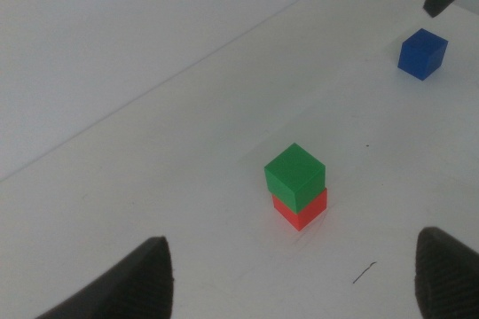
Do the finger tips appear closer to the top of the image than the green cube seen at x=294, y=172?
nope

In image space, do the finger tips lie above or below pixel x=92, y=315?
above

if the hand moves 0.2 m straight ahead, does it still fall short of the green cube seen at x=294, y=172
yep

